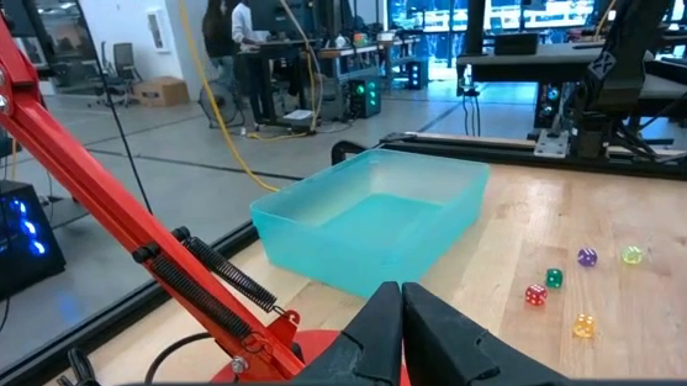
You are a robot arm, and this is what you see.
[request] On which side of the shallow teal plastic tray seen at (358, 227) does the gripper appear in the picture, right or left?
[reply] Right.
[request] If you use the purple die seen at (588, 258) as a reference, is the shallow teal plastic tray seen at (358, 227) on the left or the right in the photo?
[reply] Left.
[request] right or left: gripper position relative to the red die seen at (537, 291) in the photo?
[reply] Left.
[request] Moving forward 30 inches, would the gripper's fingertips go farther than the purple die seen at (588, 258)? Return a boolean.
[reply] True
